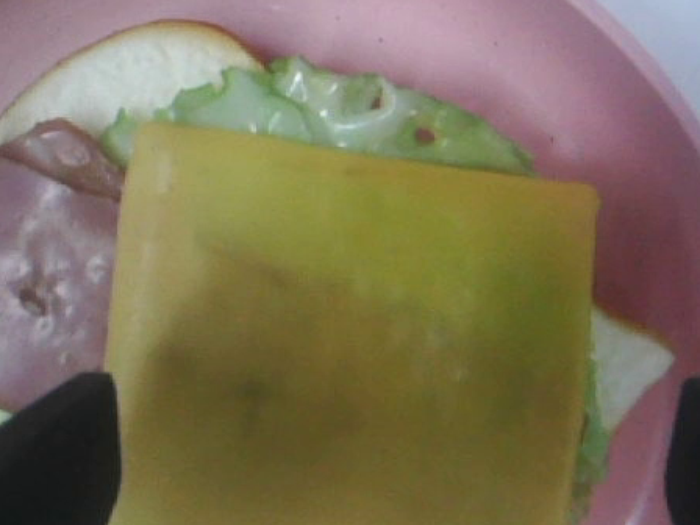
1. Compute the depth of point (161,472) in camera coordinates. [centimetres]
14.0 cm
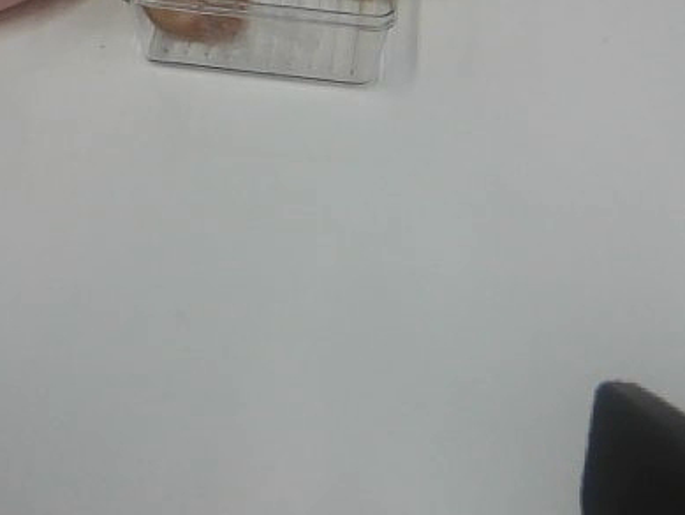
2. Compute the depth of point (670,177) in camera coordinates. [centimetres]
42.3 cm
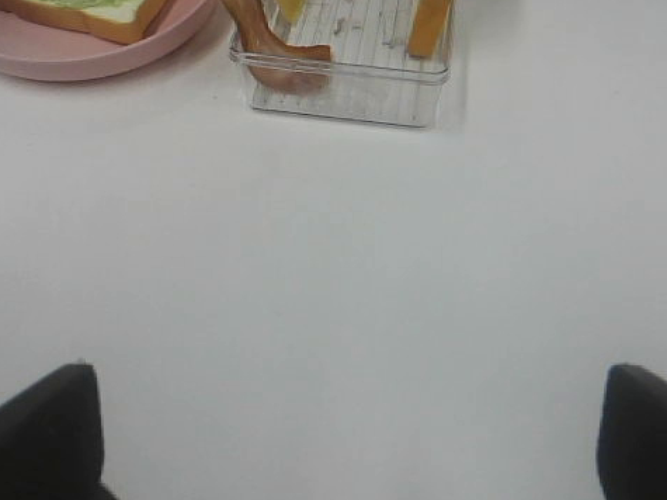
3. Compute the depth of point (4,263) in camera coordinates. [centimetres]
38.1 cm
